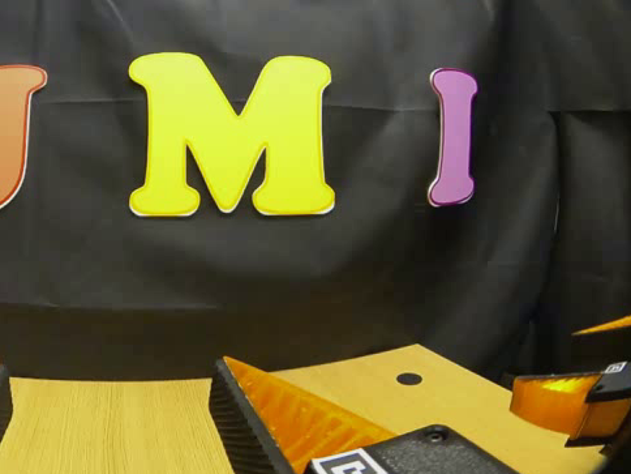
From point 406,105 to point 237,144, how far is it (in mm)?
345

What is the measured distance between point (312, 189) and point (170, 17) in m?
0.401

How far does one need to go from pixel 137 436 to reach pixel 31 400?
18.9 cm

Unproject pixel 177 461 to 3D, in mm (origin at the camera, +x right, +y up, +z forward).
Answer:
(-135, -328, 446)

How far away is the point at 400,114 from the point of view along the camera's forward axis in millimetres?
752

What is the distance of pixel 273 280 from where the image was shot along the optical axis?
680 millimetres

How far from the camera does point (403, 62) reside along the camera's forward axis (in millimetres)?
749

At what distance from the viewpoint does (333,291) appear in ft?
2.451

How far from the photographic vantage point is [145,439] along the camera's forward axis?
18.79 inches

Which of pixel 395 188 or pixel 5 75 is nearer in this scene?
pixel 5 75

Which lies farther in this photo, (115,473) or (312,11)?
(312,11)

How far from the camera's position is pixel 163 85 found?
56.9 cm

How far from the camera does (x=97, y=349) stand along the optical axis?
1.920ft

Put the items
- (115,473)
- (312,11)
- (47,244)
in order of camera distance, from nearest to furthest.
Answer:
1. (115,473)
2. (47,244)
3. (312,11)

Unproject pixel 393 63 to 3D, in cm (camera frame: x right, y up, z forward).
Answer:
(17.8, 35.3, 73.8)

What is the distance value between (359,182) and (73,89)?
0.512 metres

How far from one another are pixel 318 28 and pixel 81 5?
0.428m

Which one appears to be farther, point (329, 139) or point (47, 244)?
point (329, 139)

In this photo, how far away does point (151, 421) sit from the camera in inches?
20.64

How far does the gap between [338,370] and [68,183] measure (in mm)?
604

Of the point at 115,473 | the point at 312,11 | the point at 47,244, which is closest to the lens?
the point at 115,473

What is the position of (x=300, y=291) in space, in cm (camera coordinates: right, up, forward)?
(-2.2, -10.4, 71.1)

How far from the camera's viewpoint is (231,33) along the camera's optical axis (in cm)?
61.7
